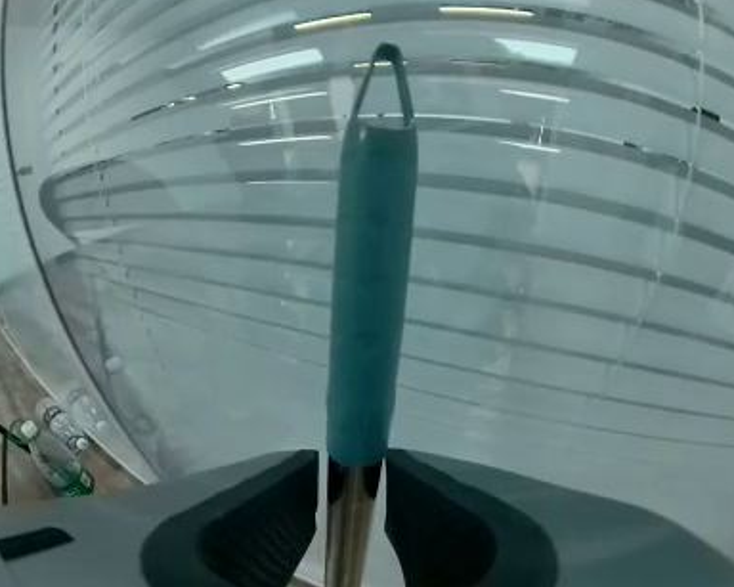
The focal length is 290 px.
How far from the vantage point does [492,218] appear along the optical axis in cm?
11.5

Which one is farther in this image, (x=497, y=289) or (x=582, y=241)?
(x=497, y=289)

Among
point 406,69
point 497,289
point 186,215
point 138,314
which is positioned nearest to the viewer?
point 406,69

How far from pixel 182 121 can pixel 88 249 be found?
0.710ft

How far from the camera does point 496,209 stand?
113mm

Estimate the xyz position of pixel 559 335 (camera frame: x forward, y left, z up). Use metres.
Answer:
(0.123, -0.091, -0.019)

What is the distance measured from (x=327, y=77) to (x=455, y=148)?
0.212 feet

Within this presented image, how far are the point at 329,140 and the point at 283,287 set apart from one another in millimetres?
86

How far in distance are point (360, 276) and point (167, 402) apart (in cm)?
37.0

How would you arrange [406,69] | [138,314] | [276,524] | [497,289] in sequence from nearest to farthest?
1. [276,524]
2. [406,69]
3. [497,289]
4. [138,314]

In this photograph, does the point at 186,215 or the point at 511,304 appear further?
the point at 186,215

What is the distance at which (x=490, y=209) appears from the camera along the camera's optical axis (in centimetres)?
11.4

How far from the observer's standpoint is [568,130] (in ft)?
0.296

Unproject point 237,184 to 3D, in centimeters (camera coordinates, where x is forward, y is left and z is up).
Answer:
(14.9, 7.2, 6.2)

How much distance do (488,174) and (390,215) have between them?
0.060m

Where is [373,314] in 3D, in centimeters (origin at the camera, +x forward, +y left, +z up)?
(8.0, -0.2, -0.6)

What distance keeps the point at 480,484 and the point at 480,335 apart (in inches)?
3.13

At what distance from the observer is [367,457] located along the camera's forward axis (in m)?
0.091

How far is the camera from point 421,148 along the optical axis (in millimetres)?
114

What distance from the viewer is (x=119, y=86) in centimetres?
14.3

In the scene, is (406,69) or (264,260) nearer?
(406,69)

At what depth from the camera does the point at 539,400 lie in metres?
0.139

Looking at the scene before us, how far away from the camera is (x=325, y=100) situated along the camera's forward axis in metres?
0.117
